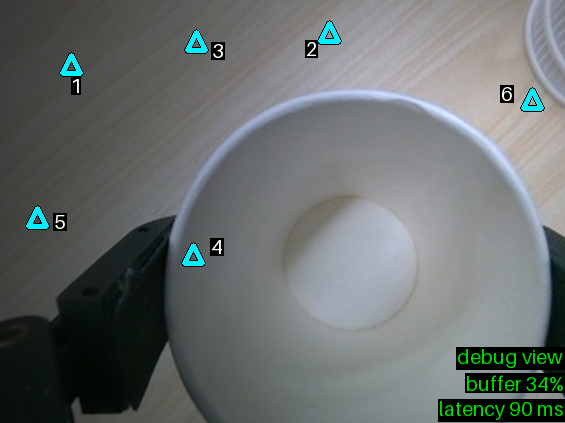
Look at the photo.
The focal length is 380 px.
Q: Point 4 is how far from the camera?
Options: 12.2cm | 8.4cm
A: 8.4cm
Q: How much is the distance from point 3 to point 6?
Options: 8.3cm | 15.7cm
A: 15.7cm
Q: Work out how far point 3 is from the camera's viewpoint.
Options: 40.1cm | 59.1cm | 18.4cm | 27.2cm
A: 18.4cm
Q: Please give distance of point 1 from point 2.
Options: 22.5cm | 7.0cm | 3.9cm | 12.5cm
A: 12.5cm
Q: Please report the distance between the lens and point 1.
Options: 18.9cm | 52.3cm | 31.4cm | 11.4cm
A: 18.9cm
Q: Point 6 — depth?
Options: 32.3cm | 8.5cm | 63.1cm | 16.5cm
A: 16.5cm
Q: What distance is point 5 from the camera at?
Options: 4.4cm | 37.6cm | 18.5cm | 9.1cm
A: 18.5cm
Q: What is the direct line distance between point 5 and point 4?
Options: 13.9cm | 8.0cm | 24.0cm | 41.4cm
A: 13.9cm
